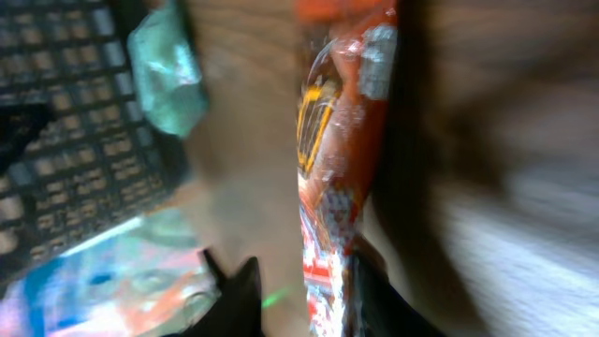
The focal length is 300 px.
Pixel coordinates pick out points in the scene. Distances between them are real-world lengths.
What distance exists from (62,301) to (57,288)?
0.166 ft

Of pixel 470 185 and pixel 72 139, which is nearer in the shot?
pixel 470 185

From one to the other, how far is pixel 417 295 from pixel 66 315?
3.707 ft

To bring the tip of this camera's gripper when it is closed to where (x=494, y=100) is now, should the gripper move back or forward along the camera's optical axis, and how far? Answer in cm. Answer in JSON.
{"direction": "back", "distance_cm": 1.7}

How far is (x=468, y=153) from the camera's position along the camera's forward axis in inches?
3.50

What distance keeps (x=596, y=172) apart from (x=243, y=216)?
280 millimetres

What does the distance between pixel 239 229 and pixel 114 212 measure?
207mm

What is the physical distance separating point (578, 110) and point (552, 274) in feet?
0.146

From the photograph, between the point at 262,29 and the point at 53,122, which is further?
the point at 53,122

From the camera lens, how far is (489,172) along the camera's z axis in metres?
0.085

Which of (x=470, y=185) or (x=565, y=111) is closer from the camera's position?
(x=565, y=111)

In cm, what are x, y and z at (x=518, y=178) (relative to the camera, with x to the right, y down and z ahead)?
(5.9, 0.3, 7.9)

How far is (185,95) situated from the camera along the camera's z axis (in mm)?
282

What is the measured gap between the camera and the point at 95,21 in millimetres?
350

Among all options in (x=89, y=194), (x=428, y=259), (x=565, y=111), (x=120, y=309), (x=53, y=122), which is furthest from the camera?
(x=120, y=309)

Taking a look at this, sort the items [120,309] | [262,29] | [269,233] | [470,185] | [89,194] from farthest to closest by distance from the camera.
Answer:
[120,309] → [89,194] → [269,233] → [262,29] → [470,185]

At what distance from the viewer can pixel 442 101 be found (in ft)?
0.296

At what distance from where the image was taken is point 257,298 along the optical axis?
0.090 m

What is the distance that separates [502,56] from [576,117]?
2.1cm

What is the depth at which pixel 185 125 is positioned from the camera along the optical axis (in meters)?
0.279

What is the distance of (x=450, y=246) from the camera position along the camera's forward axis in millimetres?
105

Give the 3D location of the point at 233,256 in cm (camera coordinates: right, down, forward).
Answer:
(-9.0, 12.6, 43.1)

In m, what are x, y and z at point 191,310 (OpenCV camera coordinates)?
(-0.404, 0.549, 1.159)

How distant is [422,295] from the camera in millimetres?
126

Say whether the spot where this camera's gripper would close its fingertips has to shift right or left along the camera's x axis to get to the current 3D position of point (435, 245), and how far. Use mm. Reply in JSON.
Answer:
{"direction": "right", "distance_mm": 51}

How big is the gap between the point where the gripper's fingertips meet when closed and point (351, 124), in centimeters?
5.2

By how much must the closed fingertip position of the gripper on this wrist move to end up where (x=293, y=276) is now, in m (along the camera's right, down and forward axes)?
(-0.003, 0.056, 0.156)
